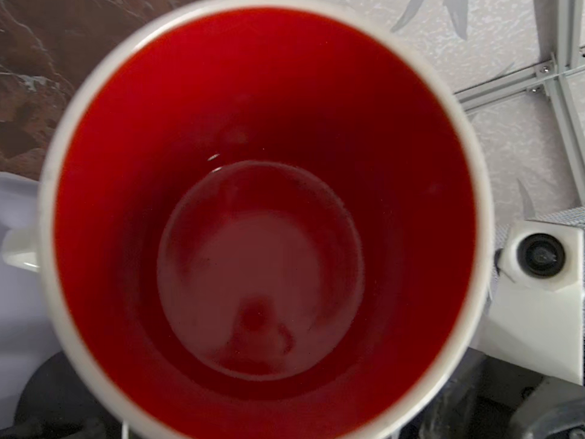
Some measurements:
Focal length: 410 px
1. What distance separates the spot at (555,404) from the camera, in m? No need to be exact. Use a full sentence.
Seen from the camera, the spot at (555,404) lies at a depth of 0.17 m.
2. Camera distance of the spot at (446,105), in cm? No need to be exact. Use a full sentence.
In camera coordinates, the spot at (446,105) has a depth of 8 cm.
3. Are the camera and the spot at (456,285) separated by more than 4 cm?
yes
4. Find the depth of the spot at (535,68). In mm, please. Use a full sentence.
Relative to the camera, the spot at (535,68) sits at a depth of 761 mm.
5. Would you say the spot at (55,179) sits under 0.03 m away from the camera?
no
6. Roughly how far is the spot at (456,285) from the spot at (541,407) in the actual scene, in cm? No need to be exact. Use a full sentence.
Going straight from the spot at (456,285) to the spot at (541,407) covers 12 cm.
